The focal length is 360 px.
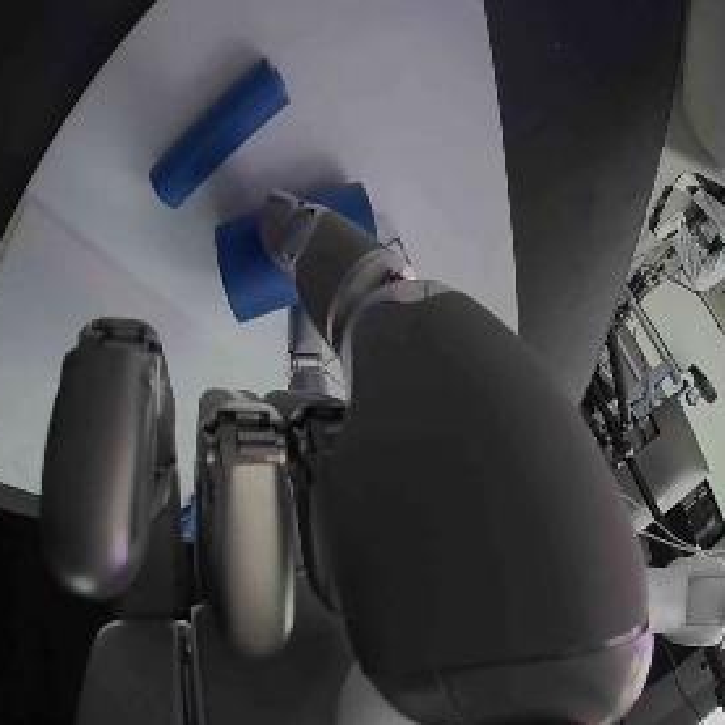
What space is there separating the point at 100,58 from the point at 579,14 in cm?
19.1

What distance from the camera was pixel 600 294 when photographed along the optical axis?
0.312 m

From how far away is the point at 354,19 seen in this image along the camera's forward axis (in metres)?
0.096

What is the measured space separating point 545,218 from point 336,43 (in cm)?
16.4

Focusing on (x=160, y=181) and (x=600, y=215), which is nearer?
(x=160, y=181)

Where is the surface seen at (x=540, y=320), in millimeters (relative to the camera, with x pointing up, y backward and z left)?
(31, -302, -166)

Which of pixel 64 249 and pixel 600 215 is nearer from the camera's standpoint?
pixel 64 249

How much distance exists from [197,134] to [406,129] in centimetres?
8.1

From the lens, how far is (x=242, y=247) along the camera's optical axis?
12.1 centimetres

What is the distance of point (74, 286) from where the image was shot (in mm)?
122

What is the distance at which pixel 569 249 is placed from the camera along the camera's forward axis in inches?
9.30

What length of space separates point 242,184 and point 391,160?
62 millimetres

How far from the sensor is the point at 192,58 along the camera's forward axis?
0.287 ft

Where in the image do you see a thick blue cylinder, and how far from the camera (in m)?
[263,265], 0.122 m

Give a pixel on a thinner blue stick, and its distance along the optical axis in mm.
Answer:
(218, 137), 96 mm

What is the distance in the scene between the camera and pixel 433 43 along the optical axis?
10.8 cm

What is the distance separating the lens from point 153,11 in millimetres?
73

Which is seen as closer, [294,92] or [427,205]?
[294,92]

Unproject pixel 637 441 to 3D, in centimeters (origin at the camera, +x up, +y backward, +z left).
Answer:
(-27.7, -122.3, -118.0)
